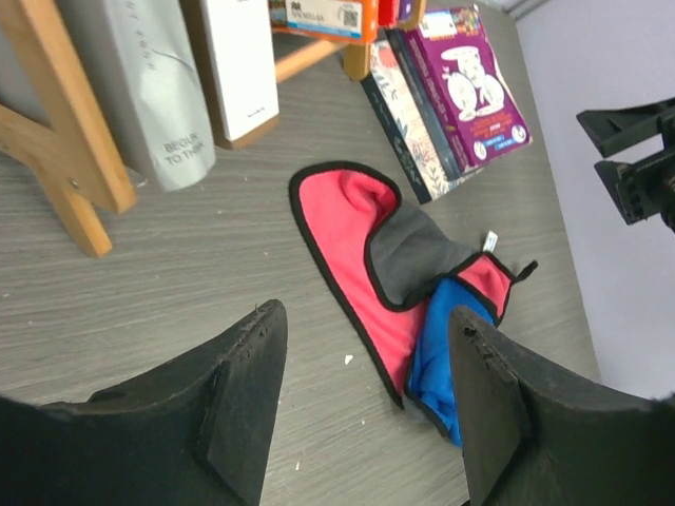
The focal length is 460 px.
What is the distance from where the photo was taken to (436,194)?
1.791 feet

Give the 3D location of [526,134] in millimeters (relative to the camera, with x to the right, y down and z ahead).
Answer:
(257, -161, 598)

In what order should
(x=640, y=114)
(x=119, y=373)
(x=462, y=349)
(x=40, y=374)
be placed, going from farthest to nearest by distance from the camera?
(x=640, y=114)
(x=119, y=373)
(x=40, y=374)
(x=462, y=349)

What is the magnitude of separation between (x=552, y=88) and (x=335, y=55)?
1.546 feet

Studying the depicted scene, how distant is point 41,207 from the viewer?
32.9 centimetres

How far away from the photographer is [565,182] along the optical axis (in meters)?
0.780

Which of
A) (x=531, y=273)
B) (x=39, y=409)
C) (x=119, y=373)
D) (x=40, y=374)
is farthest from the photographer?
(x=531, y=273)

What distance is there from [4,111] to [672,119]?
0.499 m

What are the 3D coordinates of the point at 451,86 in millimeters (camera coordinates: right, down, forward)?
(138, -199, 537)

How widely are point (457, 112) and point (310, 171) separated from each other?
20.2 centimetres

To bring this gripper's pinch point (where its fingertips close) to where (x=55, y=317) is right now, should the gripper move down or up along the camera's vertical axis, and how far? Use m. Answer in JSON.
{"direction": "down", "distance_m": 0.025}

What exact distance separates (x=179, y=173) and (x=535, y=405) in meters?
0.211

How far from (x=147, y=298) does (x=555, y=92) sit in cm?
75.5

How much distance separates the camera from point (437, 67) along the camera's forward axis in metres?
0.527

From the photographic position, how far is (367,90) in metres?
0.538

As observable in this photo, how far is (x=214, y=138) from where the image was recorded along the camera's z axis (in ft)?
0.882

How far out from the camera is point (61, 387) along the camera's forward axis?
1.030 feet

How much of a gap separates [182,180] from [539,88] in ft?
2.522

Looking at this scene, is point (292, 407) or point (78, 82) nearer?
point (78, 82)

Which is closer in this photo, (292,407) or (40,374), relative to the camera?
(40,374)

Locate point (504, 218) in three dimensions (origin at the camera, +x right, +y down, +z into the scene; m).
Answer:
(0.249, -0.051, 0.661)

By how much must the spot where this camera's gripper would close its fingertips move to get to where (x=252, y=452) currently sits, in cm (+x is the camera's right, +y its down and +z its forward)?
(-2.9, 2.8, -4.1)

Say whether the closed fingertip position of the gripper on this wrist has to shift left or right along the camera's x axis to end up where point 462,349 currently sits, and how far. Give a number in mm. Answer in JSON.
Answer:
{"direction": "right", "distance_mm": 24}

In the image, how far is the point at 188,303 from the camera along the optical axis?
37.3 cm

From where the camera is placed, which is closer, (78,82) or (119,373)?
(78,82)

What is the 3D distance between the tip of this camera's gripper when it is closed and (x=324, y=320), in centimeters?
29.8

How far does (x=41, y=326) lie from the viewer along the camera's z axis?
1.032ft
